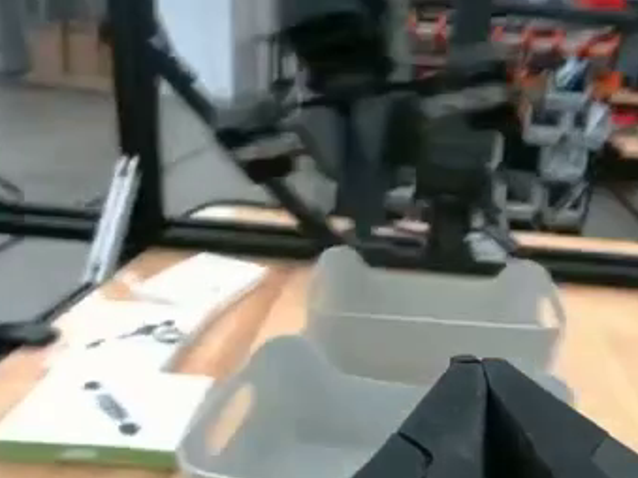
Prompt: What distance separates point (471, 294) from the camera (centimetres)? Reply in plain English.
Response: Point (471, 294) appears at a camera distance of 51.9 centimetres.

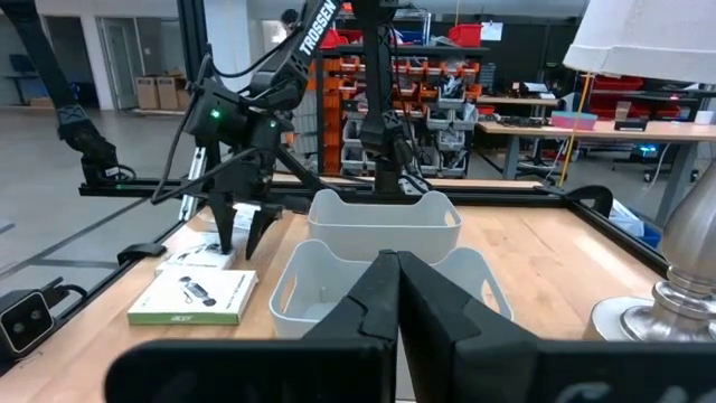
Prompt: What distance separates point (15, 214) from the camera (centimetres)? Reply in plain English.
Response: Point (15, 214) appears at a camera distance of 268.8 centimetres.

